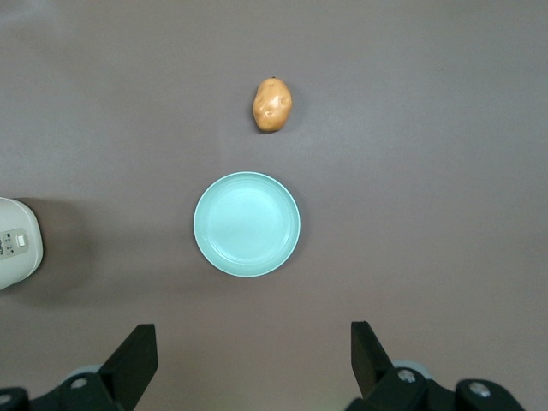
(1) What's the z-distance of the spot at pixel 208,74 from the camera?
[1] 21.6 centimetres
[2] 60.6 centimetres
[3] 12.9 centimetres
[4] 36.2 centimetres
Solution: [2]
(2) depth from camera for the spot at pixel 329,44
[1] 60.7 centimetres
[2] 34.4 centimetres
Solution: [1]
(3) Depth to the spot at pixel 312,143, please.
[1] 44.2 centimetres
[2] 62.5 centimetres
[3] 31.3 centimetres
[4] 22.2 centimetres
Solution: [2]
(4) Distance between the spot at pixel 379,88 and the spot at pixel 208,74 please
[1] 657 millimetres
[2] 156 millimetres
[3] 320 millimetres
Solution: [3]
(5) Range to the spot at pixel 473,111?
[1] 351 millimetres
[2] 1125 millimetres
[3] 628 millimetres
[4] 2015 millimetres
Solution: [3]
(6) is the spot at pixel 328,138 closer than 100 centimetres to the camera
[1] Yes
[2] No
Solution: [1]
